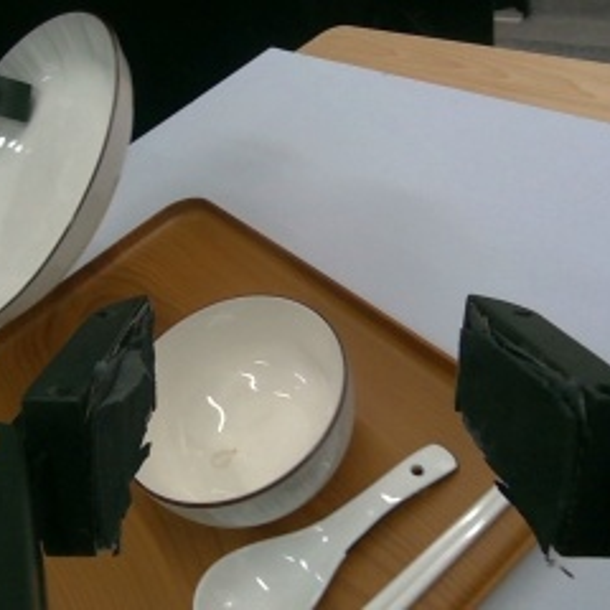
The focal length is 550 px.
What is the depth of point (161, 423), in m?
0.28
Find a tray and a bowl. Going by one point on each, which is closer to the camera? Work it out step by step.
Tray: at (191, 260), depth ≈ 43.9 cm
Bowl: at (247, 435), depth ≈ 28.1 cm
Compare the depths: 28.1 < 43.9
Answer: bowl
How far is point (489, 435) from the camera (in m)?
0.09
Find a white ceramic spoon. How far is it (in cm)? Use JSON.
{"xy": [275, 575], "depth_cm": 24.3}
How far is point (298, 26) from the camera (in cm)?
110.8
